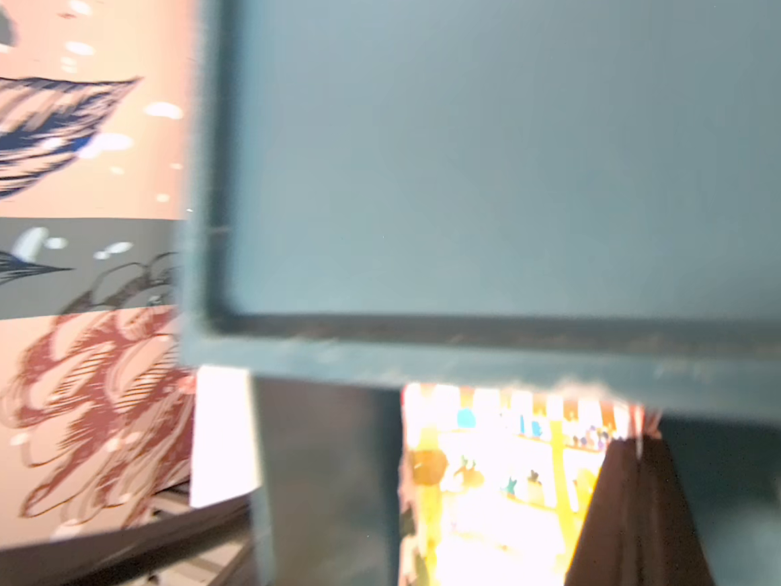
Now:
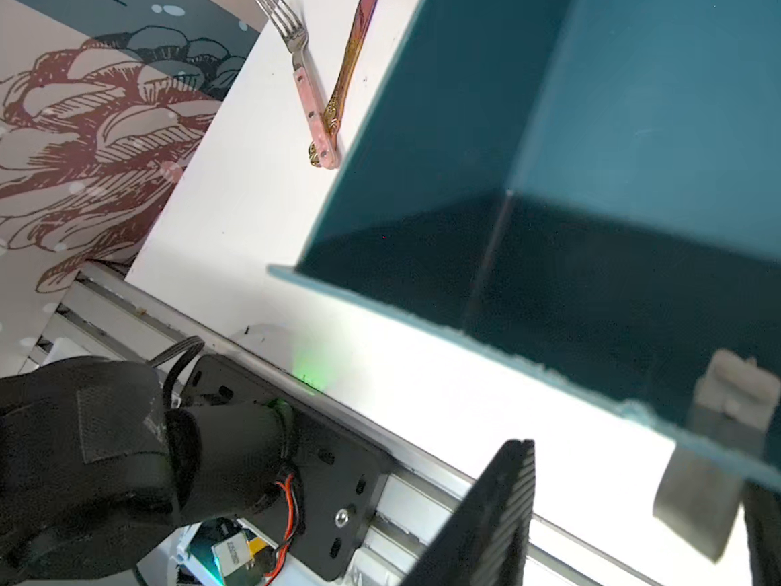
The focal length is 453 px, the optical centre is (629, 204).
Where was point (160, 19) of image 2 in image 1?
[110, 263]
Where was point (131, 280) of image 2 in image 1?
[196, 506]
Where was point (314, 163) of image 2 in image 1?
hidden
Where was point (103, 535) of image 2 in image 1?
out of view
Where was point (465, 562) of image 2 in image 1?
on the gripper
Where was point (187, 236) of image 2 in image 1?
[225, 453]
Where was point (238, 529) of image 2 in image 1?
out of view
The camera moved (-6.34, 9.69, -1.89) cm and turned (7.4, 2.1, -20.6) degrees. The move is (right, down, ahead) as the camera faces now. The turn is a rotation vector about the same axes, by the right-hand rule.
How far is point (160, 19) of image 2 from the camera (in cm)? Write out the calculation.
In image 1: (110, 263)
Lens distortion: small, but non-square pixels can throw off triangulation
Estimated depth: about 46.9 cm
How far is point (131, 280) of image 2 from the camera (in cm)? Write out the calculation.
In image 1: (196, 506)
Lens distortion: small, but non-square pixels can throw off triangulation
Estimated depth: about 43.0 cm
